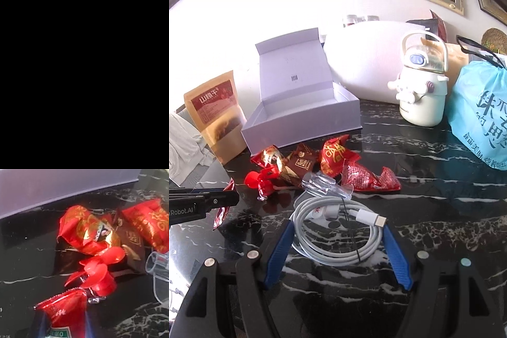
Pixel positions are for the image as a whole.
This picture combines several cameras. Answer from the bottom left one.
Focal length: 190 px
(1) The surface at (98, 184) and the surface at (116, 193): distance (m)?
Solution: about 0.029 m
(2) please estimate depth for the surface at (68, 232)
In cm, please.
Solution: about 15.1 cm
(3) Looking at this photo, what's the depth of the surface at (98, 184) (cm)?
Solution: about 24.2 cm
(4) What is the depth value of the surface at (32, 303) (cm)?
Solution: about 14.8 cm
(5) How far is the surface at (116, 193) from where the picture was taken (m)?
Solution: about 0.254 m
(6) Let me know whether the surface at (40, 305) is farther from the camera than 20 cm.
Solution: no
